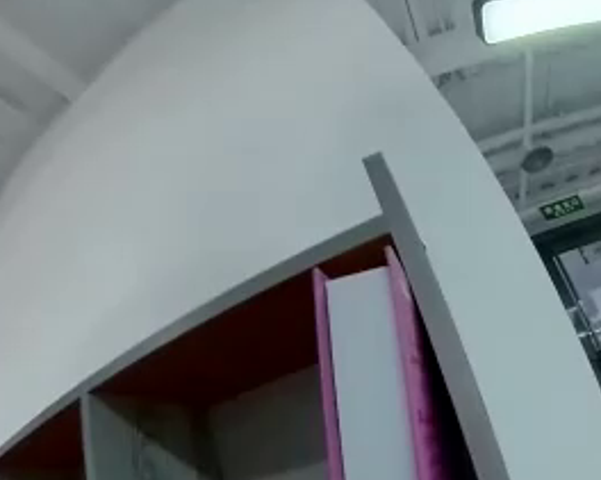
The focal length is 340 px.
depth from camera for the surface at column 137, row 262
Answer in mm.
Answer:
~529 mm
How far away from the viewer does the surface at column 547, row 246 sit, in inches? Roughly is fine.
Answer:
~113 in
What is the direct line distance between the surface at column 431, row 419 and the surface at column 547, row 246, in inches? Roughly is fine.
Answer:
~141 in
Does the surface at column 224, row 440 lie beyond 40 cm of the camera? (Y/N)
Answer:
N
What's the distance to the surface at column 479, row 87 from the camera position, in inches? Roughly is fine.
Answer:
~74 in
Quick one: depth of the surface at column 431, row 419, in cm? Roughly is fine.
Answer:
~10 cm
